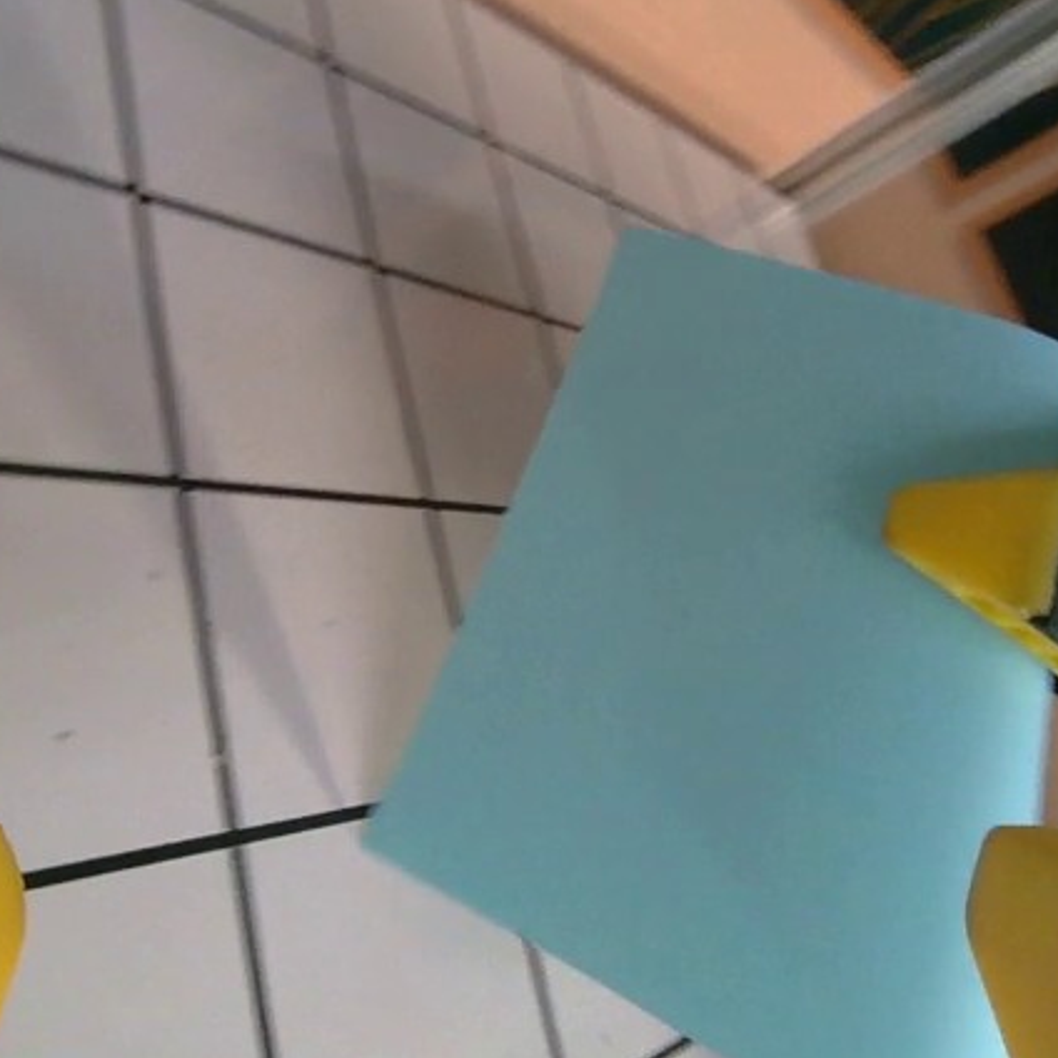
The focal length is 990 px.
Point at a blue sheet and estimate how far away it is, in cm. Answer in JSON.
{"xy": [717, 757], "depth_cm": 23.2}
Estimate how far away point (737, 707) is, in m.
0.234
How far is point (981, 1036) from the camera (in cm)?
20.4
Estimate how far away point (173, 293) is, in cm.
30.8
